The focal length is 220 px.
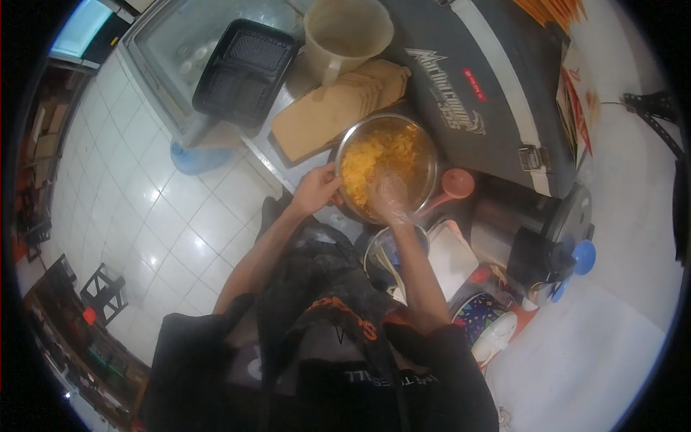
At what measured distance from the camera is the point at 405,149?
0.535 meters

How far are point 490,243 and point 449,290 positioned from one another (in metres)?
0.269

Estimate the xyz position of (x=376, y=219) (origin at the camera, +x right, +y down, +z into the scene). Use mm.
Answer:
(54, 19, 472)

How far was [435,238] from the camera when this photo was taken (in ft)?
2.138

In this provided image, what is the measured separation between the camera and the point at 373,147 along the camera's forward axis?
1.650ft

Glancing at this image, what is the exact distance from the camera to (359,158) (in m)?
0.504

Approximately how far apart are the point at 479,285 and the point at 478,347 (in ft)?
0.877

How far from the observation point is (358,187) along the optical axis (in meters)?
0.526

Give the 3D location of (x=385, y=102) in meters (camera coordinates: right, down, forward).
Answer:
(0.069, -0.216, 0.402)

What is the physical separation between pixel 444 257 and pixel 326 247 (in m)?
0.413

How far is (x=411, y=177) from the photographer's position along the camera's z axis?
0.572m

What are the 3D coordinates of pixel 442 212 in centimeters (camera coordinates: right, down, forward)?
(28.1, 0.7, 64.2)

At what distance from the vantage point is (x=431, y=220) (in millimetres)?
625

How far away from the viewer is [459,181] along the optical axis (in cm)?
60.1

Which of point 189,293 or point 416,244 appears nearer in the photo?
point 416,244

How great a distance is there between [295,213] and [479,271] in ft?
2.334

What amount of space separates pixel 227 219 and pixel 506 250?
4.663 ft

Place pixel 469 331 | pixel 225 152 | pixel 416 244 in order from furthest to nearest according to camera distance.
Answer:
pixel 225 152 > pixel 469 331 > pixel 416 244

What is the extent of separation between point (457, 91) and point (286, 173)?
1.324 ft

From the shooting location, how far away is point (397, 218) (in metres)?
0.432

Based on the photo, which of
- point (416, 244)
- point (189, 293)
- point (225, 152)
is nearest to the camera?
point (416, 244)

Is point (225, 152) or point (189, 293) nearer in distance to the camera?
point (225, 152)
